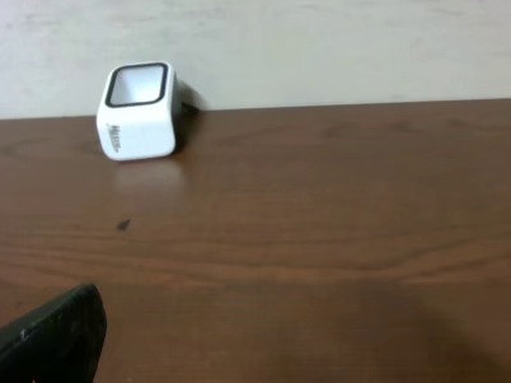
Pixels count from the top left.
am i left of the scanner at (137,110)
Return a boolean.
false
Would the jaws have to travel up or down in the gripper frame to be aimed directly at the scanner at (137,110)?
down
